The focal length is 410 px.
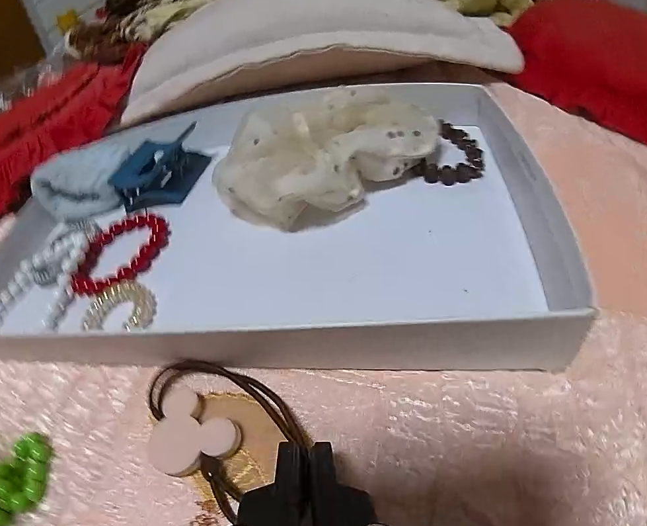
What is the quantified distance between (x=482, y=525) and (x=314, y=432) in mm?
64

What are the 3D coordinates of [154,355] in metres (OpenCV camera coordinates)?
(-0.069, 0.036, 0.152)

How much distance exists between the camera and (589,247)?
0.17m

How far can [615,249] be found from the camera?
0.546 feet

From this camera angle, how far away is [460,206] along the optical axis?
0.20 m

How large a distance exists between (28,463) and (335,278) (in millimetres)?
162

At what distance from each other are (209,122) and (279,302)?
0.627ft

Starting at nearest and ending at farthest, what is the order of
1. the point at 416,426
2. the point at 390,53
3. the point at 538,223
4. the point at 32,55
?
the point at 416,426
the point at 538,223
the point at 390,53
the point at 32,55

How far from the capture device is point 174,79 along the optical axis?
353mm

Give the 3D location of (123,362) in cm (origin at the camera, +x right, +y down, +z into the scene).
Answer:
(-8.8, 4.1, 16.1)

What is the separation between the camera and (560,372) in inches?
5.11

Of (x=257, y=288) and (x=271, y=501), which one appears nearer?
(x=271, y=501)

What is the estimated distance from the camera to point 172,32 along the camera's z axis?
1.259 ft

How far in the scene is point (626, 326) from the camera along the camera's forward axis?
13.8 cm

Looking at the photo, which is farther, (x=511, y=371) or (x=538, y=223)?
(x=538, y=223)

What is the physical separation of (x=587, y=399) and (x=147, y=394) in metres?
0.17

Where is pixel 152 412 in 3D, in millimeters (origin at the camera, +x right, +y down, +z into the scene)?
(-68, 57, 143)

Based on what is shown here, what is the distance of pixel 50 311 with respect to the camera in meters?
0.20

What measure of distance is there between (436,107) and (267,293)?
18.8 cm

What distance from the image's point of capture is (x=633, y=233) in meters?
0.17

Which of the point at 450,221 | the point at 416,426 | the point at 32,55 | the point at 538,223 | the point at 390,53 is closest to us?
the point at 416,426

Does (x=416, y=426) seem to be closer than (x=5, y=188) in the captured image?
Yes

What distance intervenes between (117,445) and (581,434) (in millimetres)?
176
